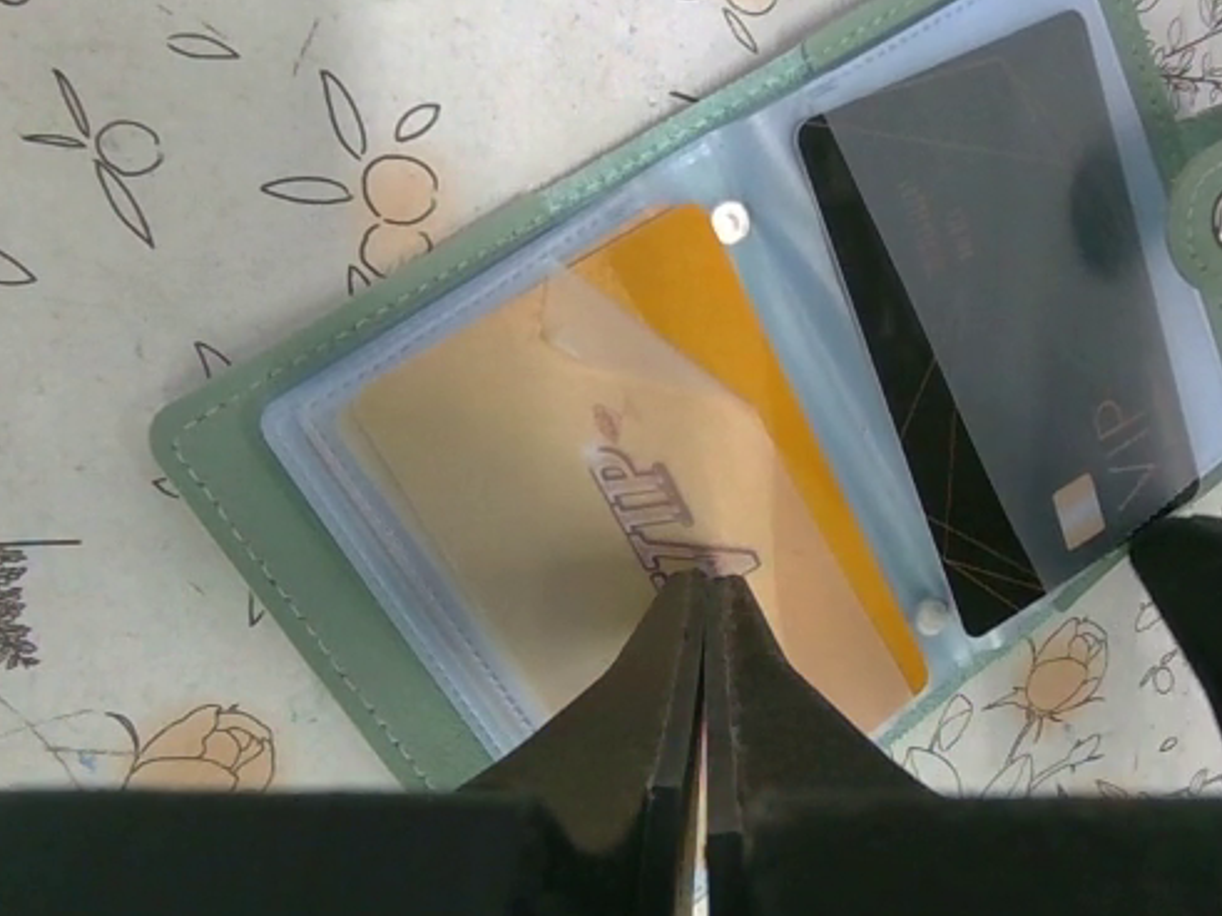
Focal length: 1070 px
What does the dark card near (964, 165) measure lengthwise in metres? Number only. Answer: 0.084
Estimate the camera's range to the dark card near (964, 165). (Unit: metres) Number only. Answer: 0.162
